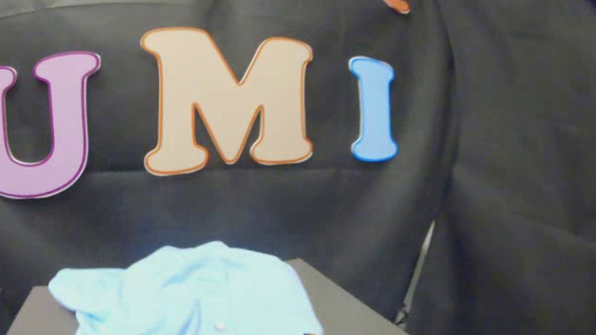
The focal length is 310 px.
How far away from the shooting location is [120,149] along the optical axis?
467 millimetres

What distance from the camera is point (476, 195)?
89.5 cm

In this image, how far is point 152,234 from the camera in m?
0.52

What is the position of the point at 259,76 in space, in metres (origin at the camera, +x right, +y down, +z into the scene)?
(-0.065, -0.202, 0.569)

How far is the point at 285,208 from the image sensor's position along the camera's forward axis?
645 millimetres

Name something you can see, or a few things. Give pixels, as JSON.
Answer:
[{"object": "light blue buttoned shirt", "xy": [206, 316]}]

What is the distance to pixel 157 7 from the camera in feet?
1.52

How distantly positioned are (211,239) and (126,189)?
0.20 meters

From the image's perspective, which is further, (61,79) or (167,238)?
(167,238)

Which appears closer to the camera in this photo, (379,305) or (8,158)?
(8,158)

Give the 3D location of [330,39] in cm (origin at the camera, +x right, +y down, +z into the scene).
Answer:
(9.1, -34.1, 65.8)

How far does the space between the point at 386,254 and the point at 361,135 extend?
391mm

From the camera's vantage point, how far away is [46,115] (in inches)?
15.57

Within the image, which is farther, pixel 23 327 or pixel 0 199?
pixel 0 199

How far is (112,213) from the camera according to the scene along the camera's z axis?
0.48m

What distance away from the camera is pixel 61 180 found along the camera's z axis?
0.42 metres

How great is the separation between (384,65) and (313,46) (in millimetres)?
219

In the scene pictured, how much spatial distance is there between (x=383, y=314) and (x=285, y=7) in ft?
3.52
